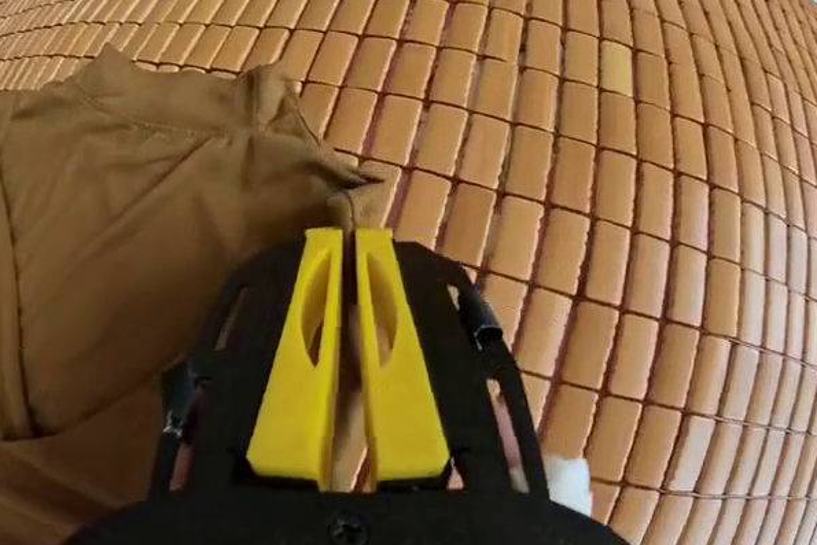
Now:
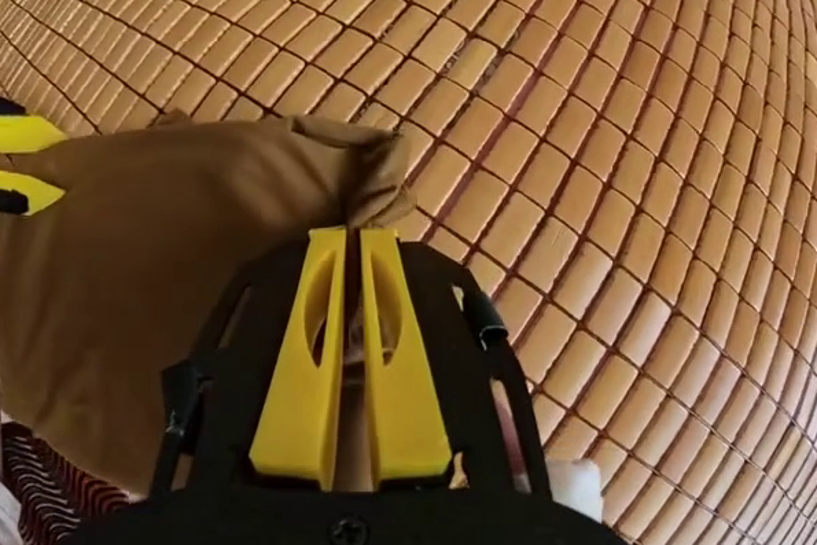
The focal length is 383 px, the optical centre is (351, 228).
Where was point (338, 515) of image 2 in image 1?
on the gripper
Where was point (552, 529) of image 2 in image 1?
on the gripper
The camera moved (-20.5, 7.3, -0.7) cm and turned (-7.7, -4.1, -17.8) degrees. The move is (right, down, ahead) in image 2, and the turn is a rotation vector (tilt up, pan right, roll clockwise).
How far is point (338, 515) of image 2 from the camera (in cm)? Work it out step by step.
Same point in image 1: it moves with the camera, so can't triangulate
Depth by eye ≈ 4.5 cm
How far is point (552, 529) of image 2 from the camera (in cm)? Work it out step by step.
Same point in image 1: it moves with the camera, so can't triangulate
Depth by eye ≈ 4.1 cm
